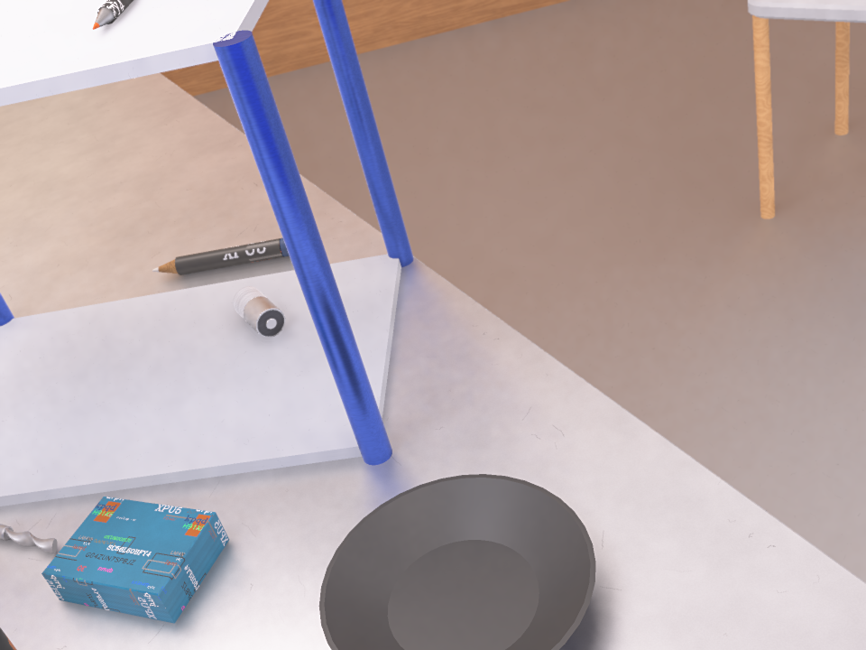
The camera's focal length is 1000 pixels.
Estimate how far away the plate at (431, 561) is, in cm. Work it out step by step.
Physical span ≈ 15.4 cm
Opposite edges: (330, 561), (595, 561)
Apparent span = 595 − 330 = 265 px
Distance = focal length × physical span / apparent span = 1000 × 15.4 / 265 = 58.1 cm
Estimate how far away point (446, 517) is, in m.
0.61
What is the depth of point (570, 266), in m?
2.09
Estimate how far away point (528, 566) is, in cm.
57.3
